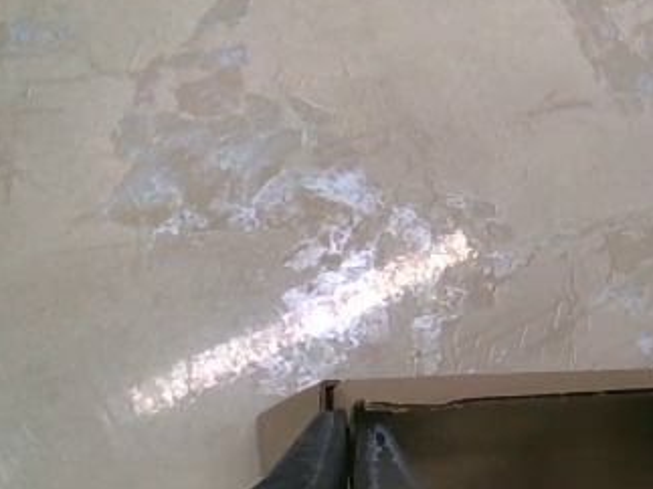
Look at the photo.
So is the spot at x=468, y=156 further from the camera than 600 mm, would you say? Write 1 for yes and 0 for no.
0
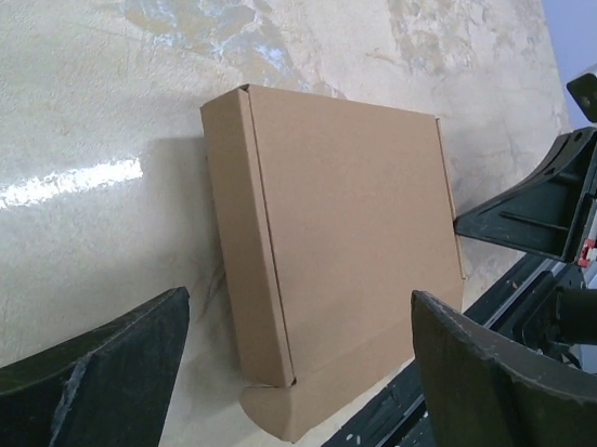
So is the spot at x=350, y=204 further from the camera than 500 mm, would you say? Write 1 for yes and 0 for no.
0
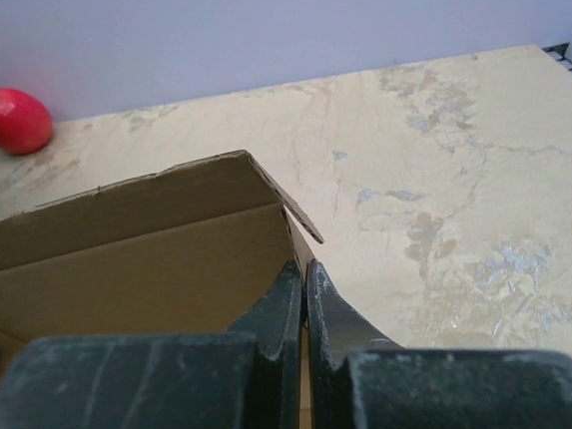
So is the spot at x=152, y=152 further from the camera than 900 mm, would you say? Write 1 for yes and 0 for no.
0
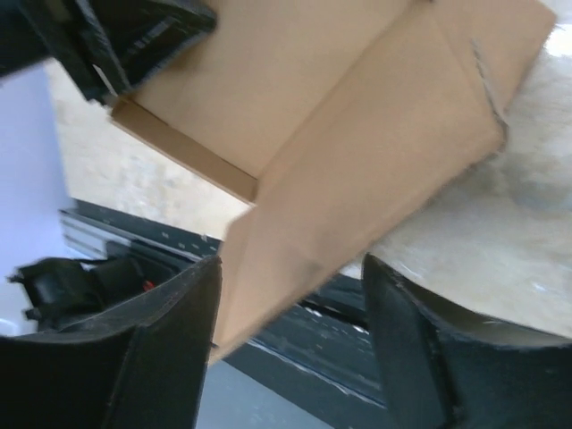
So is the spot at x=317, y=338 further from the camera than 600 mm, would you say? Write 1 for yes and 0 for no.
0
